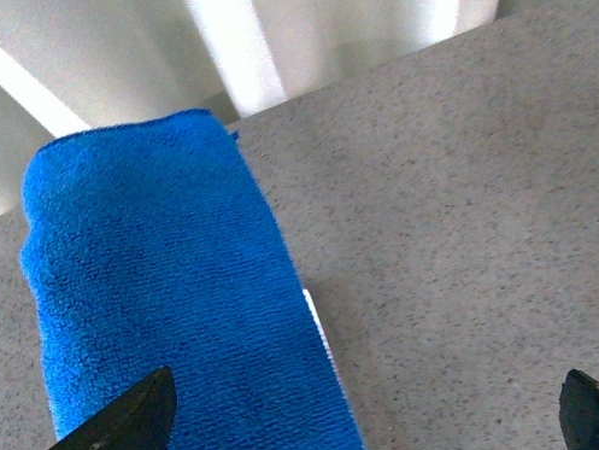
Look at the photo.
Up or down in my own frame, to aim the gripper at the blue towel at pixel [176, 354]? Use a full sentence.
In the gripper's frame, pointing straight at the blue towel at pixel [176, 354] requires the gripper to move down.

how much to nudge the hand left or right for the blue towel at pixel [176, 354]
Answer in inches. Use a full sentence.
Seen from the wrist camera, the blue towel at pixel [176, 354] is offset from the fingertips by 2.5 in to the left.

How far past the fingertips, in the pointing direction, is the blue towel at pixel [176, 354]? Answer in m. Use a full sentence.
The remaining forward travel before the fingers are even with the blue towel at pixel [176, 354] is 0.068 m.

